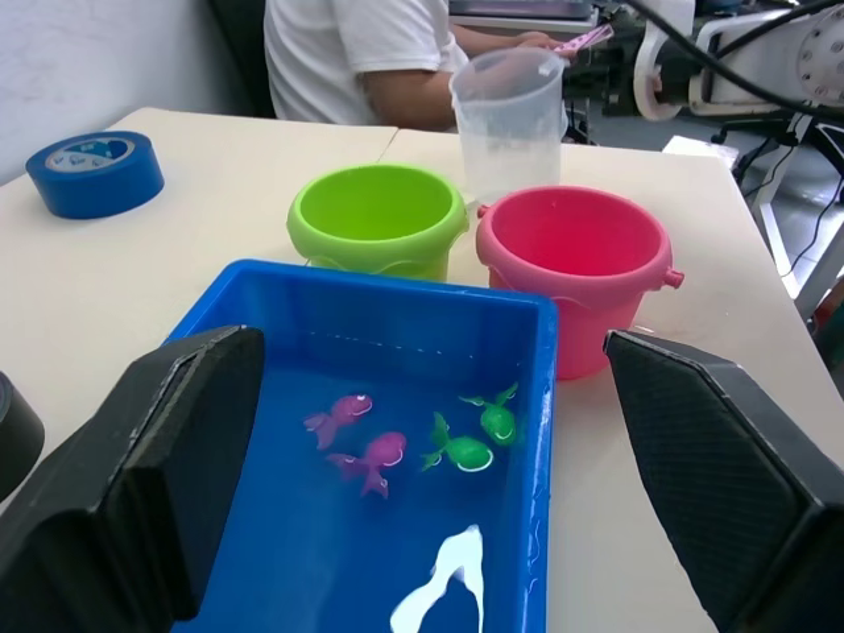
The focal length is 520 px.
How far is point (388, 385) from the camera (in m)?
0.326
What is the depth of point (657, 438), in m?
0.083
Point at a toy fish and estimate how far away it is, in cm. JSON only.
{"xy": [385, 450], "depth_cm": 29.2}
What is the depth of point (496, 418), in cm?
29.6
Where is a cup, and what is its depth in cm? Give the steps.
Position in the image: (508, 116)
Edges: (458, 130), (565, 118)
Size in pixels = sqrt((565 - 458)^2 + (130 - 118)^2) = 108 px
True size: about 9.1 cm
Depth = focal length * true size / size in pixels = 520 * 9.1 / 108 = 43.8 cm
